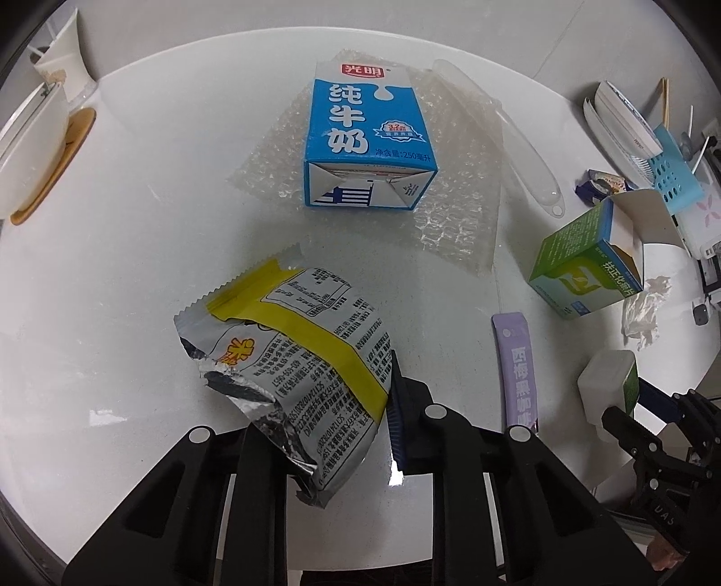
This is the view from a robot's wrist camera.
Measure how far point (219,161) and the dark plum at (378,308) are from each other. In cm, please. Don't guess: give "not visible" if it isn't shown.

not visible

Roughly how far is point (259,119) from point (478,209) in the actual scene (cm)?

17.8 centimeters

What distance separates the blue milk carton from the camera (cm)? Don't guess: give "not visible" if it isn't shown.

11.9 centimeters

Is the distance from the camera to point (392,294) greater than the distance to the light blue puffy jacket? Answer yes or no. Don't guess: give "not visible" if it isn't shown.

not visible

